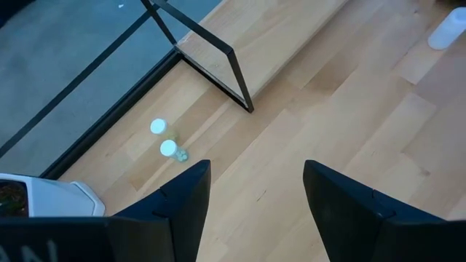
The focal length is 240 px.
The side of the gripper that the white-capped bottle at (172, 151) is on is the left.
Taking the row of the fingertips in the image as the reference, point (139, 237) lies below it.
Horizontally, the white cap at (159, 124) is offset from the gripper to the left.
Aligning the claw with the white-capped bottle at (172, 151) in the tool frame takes 4.4 inches left and 3.9 inches down.
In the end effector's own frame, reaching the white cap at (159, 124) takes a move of 5.4 inches left, 2.5 inches down and 10.9 inches forward.
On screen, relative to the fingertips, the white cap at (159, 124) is higher.
